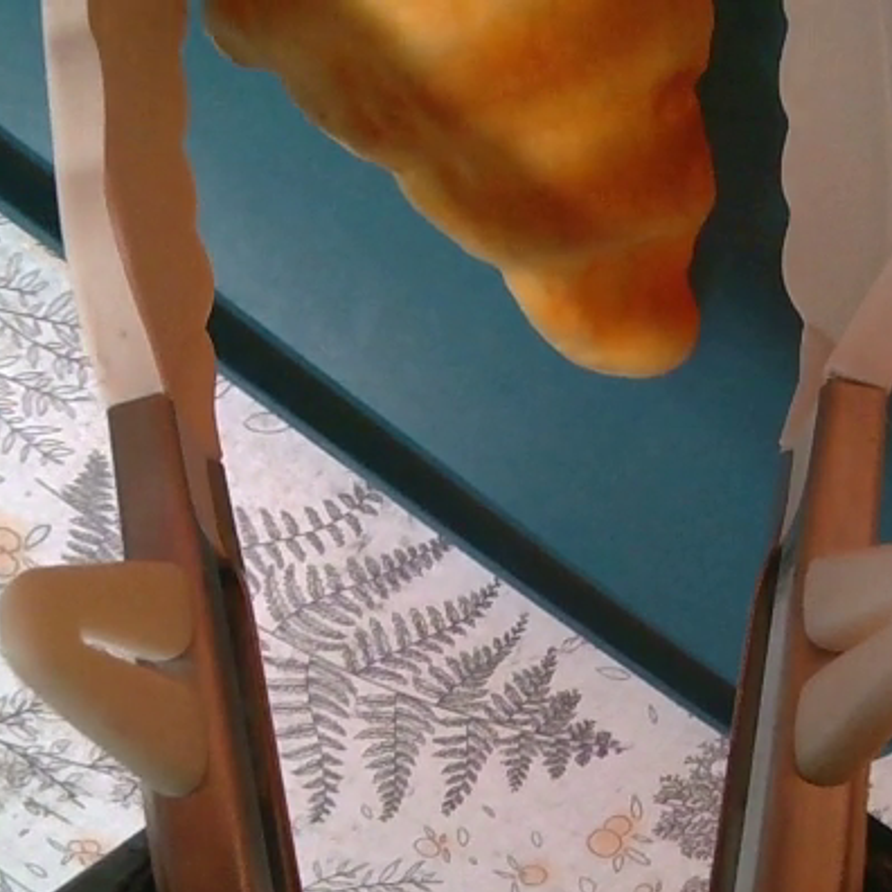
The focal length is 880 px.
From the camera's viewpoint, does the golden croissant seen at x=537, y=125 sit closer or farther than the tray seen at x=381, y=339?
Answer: Closer
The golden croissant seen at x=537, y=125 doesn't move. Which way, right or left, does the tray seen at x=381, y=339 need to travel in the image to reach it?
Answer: Right
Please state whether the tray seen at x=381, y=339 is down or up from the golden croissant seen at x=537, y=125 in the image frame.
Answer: Down
